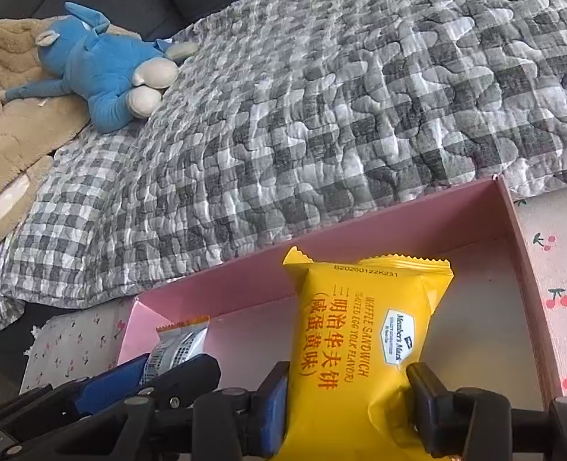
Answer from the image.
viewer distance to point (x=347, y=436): 4.3 inches
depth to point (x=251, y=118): 12.9 inches
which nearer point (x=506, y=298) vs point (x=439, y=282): point (x=439, y=282)
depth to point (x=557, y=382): 4.8 inches
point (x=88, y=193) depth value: 20.8 inches
